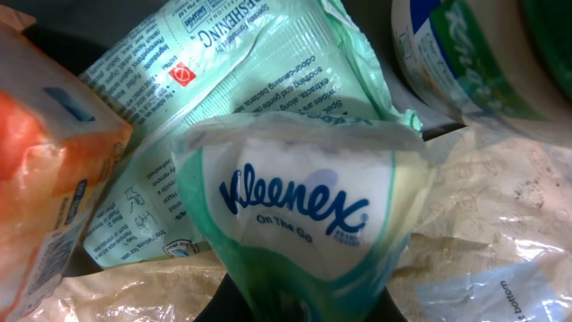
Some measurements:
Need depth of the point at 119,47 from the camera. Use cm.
8.0

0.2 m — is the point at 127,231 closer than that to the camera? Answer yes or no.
yes

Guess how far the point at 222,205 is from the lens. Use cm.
6.0

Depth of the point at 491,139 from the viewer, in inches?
3.3

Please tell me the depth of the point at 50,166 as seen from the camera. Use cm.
6.3

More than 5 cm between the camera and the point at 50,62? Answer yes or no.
yes

